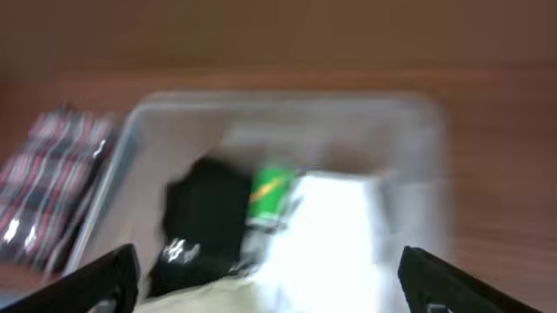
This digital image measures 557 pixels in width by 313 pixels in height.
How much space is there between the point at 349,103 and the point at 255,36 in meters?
0.217

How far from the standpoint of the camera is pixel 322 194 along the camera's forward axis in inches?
11.40

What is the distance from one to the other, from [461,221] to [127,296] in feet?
1.067

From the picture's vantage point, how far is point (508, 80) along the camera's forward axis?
1.167ft

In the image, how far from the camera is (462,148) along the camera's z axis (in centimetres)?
33.2

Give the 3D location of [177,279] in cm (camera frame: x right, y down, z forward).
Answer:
(-9.2, 11.6, 26.2)

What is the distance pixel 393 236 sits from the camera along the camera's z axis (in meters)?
0.279

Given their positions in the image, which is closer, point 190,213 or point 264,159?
point 190,213

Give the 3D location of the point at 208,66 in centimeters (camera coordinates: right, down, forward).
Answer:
(-11.2, -14.8, 47.0)

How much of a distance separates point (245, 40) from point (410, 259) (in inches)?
14.95

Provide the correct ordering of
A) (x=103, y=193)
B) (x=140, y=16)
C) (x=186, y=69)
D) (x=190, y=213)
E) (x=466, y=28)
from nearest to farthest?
(x=103, y=193) < (x=190, y=213) < (x=466, y=28) < (x=140, y=16) < (x=186, y=69)

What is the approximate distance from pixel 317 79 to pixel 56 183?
0.382m

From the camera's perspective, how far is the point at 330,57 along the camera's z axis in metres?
0.408

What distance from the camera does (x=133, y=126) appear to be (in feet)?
0.888

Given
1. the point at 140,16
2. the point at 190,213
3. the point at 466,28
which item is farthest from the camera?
the point at 140,16

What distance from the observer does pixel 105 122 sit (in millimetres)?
393

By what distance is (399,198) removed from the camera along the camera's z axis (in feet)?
0.976

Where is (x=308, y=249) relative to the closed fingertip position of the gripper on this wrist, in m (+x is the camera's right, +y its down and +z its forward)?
(0.031, 0.053, 0.170)

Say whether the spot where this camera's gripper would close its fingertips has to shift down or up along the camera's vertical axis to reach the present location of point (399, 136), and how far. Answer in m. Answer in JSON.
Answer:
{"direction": "up", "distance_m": 0.052}

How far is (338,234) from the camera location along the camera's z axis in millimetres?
269

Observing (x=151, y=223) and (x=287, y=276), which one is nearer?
(x=287, y=276)

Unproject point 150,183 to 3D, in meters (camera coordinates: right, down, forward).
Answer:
(-0.177, 0.039, 0.398)

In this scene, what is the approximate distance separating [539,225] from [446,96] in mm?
175

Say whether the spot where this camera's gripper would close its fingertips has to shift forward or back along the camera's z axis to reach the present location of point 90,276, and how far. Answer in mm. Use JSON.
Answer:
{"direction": "back", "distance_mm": 25}

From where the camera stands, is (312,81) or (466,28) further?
(312,81)

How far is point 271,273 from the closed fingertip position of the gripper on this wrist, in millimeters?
179

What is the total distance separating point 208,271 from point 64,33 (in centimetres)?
45.5
